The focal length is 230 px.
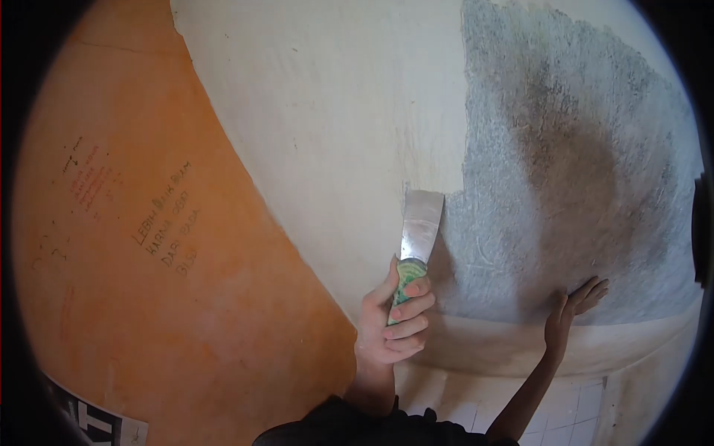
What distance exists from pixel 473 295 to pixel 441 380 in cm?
124.9

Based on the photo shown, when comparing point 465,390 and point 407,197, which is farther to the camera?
point 465,390

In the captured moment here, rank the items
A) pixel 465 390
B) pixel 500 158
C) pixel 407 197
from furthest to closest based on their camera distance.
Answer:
pixel 465 390 → pixel 407 197 → pixel 500 158

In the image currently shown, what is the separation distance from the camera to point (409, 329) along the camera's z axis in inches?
8.85

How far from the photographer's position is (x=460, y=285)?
1.191 ft

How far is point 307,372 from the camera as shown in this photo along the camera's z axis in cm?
51.3

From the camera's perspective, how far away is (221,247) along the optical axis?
0.286 metres

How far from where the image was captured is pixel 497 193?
0.679 feet

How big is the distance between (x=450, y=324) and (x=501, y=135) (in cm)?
48.2

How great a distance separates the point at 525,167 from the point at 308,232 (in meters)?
0.334

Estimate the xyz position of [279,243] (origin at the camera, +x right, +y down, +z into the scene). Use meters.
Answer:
(-0.153, 0.025, 0.410)

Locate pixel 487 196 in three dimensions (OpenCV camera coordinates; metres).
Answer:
(0.134, -0.036, 0.215)

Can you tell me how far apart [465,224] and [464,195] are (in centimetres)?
4.6

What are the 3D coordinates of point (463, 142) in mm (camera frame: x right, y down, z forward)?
(92, -80, 182)

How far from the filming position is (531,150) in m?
0.155

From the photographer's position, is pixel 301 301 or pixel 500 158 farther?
pixel 301 301

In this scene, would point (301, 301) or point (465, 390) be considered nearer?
point (301, 301)

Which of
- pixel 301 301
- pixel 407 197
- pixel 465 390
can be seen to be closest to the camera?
pixel 407 197

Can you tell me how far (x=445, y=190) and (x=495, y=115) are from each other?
101 mm

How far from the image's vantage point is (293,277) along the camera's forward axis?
451 mm

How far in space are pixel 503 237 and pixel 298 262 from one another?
1.252 ft

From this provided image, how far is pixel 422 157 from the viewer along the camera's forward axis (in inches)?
8.34

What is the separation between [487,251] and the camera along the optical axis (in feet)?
0.904
